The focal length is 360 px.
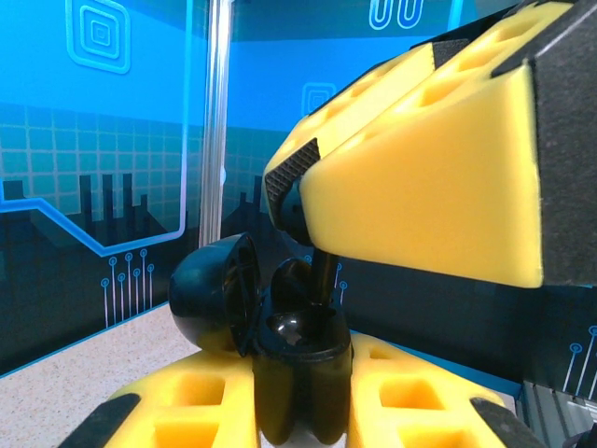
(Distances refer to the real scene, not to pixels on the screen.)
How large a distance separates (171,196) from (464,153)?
822 mm

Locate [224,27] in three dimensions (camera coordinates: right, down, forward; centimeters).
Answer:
(-16.6, -43.9, 80.8)

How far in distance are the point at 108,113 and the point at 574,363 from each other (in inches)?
36.49

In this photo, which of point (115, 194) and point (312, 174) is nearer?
point (312, 174)

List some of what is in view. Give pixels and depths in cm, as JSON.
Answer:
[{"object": "black earbud", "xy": [324, 269], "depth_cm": 8.3}, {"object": "black case", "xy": [300, 350], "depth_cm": 6.6}]

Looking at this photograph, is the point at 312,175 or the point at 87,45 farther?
the point at 87,45

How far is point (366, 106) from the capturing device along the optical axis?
3.49 inches

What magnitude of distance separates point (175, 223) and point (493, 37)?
2.749ft

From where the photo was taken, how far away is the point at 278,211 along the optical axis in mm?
80

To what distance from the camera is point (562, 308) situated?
2.015 feet

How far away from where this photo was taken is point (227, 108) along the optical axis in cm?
86.2

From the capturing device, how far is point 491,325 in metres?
0.671

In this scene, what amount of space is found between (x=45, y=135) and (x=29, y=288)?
0.811ft

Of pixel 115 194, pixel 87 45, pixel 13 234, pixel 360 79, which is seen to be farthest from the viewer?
pixel 115 194

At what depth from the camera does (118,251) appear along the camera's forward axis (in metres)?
0.720

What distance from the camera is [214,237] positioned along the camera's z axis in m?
0.919

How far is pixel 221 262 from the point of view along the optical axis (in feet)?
0.244

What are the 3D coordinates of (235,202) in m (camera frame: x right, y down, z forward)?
(-0.155, -0.053, 0.897)
